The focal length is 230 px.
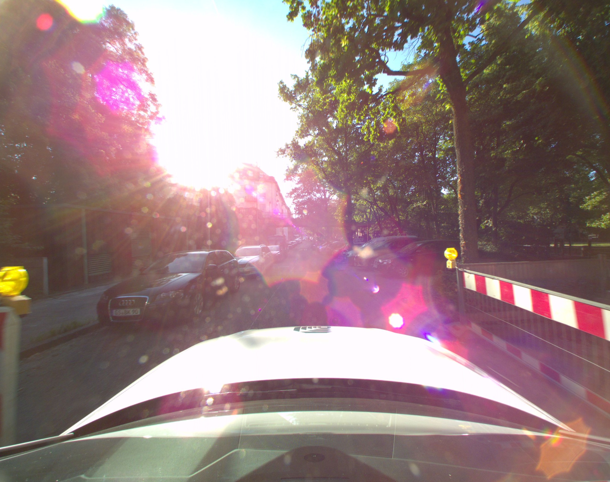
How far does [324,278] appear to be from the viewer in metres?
9.56

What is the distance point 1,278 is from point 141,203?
20.7m

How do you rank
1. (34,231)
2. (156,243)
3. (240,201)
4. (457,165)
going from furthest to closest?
1. (240,201)
2. (156,243)
3. (34,231)
4. (457,165)

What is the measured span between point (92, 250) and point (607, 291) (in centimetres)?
1313

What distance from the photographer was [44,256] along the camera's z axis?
7664 mm

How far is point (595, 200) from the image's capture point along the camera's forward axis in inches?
1272

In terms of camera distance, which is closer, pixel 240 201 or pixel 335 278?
pixel 335 278

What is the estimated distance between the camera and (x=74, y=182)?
12.9 m

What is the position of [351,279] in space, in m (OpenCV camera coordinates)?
(1.73, 1.60, 9.32)

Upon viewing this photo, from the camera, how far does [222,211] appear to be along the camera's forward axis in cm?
1972

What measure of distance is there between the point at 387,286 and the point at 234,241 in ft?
64.5

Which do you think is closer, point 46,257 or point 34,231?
point 46,257

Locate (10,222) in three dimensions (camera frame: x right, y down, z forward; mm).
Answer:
(-7991, -458, 6111)

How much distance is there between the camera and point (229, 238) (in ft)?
68.4

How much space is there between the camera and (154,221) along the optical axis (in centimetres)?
1206

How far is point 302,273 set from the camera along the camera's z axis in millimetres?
11130

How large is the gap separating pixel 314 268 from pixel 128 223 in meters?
9.28

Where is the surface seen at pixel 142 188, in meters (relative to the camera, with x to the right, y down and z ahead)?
(-16.85, -5.15, 23.11)

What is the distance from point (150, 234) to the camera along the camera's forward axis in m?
11.8

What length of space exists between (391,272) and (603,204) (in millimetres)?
44374

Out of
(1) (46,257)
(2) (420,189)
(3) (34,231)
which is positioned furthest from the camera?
(2) (420,189)

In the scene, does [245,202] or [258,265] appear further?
[245,202]

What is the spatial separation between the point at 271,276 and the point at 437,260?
6984mm
